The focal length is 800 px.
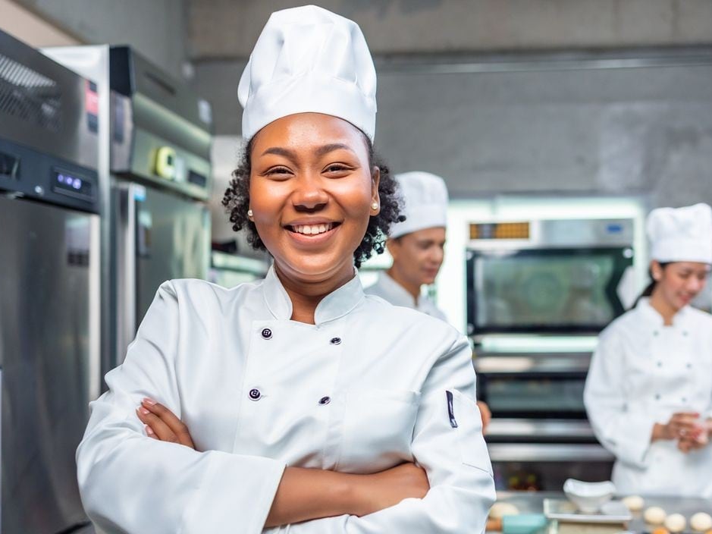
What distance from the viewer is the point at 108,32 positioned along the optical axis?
4025 mm

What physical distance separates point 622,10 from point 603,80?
437 mm

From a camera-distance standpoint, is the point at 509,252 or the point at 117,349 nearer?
the point at 117,349

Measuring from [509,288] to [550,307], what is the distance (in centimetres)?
23

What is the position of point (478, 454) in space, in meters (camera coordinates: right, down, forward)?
(0.17, 0.25, 1.08)

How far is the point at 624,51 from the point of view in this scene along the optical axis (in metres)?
4.87

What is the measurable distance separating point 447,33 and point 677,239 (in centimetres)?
252

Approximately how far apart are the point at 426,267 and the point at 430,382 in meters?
1.52

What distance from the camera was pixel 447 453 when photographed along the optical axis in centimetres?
106

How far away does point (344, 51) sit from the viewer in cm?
114

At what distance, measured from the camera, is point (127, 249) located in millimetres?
2499

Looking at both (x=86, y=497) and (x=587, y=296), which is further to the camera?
(x=587, y=296)

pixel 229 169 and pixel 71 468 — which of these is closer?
pixel 71 468

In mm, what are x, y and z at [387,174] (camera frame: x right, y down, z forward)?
(53, -154, 1326)

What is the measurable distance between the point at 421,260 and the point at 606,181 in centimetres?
262

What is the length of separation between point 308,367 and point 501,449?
314 cm

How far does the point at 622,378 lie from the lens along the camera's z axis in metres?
2.99

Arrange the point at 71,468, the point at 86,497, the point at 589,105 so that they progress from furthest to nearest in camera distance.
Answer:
the point at 589,105 > the point at 71,468 > the point at 86,497

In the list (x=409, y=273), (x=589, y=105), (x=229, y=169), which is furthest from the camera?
(x=589, y=105)

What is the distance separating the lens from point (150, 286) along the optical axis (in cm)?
267

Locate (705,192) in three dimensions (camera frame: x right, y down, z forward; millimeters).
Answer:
(2129, -455, 4775)

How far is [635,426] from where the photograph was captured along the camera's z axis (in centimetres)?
279

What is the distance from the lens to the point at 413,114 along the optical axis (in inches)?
197
